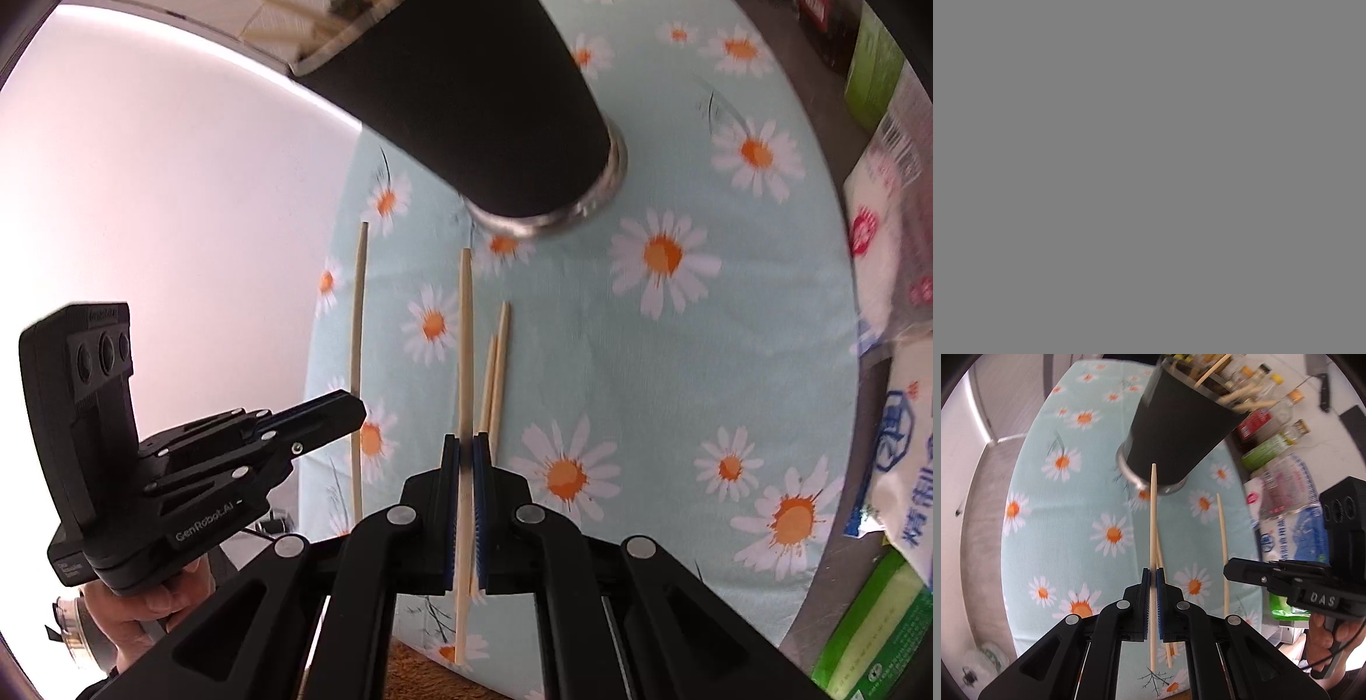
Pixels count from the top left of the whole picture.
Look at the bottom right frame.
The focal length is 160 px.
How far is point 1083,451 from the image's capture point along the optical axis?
21.1 cm

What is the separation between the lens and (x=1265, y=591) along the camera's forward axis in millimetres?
283

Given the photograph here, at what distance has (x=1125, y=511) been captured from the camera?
21.4cm

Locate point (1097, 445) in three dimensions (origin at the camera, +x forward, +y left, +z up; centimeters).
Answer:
(22.2, 9.0, 13.6)

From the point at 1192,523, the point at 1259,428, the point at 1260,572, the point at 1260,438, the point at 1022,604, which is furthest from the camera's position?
the point at 1260,438

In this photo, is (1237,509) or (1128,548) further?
(1237,509)

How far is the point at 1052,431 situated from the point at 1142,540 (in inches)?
9.50

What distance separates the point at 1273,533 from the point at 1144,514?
0.256 meters

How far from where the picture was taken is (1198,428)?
4.79 inches

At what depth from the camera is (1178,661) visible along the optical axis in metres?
0.186

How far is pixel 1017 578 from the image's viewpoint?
145 millimetres

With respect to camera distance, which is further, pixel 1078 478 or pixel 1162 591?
pixel 1078 478

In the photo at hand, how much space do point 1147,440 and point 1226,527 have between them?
0.197m

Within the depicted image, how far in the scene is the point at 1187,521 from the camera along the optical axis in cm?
24.4

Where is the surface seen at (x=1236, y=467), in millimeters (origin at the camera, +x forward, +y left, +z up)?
(331, -193, 151)

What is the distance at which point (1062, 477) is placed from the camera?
0.632ft

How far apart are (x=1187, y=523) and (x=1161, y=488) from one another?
0.213 feet
